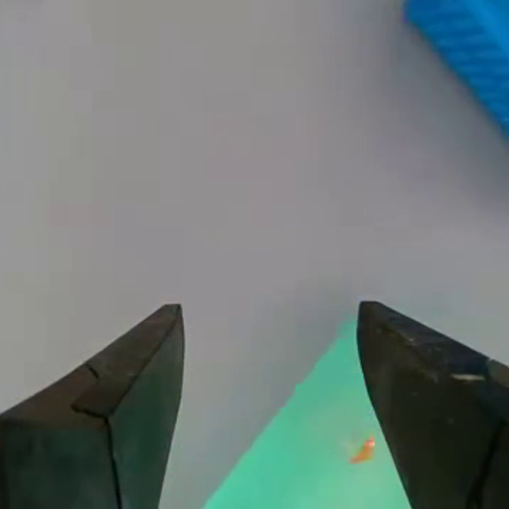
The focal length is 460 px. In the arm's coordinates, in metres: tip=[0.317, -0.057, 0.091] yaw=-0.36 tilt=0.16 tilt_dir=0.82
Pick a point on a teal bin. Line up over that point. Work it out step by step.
Teal bin: pixel (320, 426)
Spot straight below the gripper: (237, 252)
Error right in the image ≈ 0.043 m
Error up in the image ≈ -0.091 m
Image right, in the arm's axes = (cos(yaw), sin(yaw)) = (cos(-0.36), sin(-0.36)) = (0.936, -0.352)
Image up, in the arm's axes = (-sin(yaw), cos(yaw)) = (0.352, 0.936)
Move = error right × image right + error up × image up = 0.043 × (0.936, -0.352) + (-0.091) × (0.352, 0.936) = (0.008, -0.100) m
Target = tip + move = (0.317, -0.057) + (0.008, -0.100) = (0.325, -0.157) m
Length of the move = √(0.008² + (-0.100)²) = 0.100 m
Lined up before moving (within 0.02 m)? 0.100 ≥ 0.02, so no
